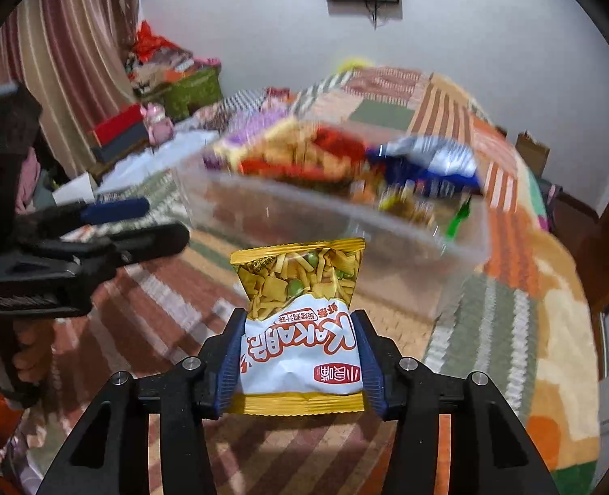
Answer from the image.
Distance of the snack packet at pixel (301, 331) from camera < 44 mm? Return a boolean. False
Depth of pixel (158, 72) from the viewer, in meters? 1.098 m
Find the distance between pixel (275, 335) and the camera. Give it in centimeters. 9.8 cm
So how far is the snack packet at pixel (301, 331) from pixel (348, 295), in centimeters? 2.8 cm
